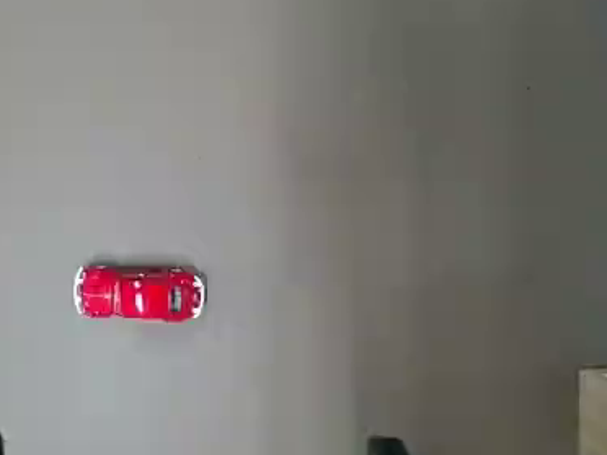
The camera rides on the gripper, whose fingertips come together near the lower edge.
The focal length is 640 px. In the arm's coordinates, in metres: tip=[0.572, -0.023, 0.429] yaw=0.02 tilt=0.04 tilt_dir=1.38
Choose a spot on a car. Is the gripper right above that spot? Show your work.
Car: pixel (139, 295)
Where the gripper would land: (218, 256)
Gap right in the picture ≈ -0.069 m
Gap up in the picture ≈ -0.032 m
Picture right, in the arm's axes = (cos(yaw), sin(yaw)) = (cos(0.02), sin(0.02)) = (1.000, 0.020)
Picture up, in the arm's axes = (-sin(yaw), cos(yaw)) = (-0.020, 1.000)
Move = gap right * picture right + gap up * picture up = -0.069 * (1.000, 0.020) + (-0.032) * (-0.020, 1.000) = (-0.068, -0.033) m
Target = tip + move = (0.572, -0.023) + (-0.068, -0.033) = (0.504, -0.056) m
Length of the move = sqrt((-0.068)^2 + (-0.033)^2) = 0.076 m
Lined up (within 0.02 m)? 0.076 >= 0.02, so no
